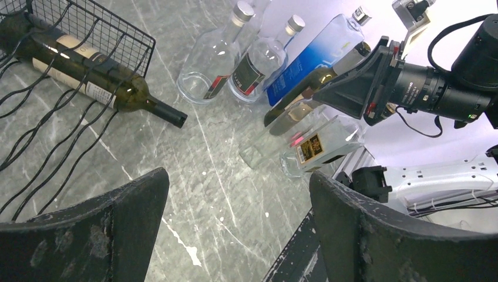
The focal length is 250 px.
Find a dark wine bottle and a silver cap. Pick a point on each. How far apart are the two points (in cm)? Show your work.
Dark wine bottle: at (322, 74), depth: about 51.7 cm
Silver cap: at (362, 17), depth: about 50.1 cm
Difference across the image: about 13.4 cm
Depth difference = 51.7 - 50.1 = 1.6 cm
Straight-line distance = sqrt(difference across the image^2 + depth difference^2) = sqrt(13.4^2 + 1.6^2) = 13.5 cm
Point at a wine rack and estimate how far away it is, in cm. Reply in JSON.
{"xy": [80, 17], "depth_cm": 51.8}
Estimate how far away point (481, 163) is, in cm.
48.9
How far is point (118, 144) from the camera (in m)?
0.442
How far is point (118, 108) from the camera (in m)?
0.425
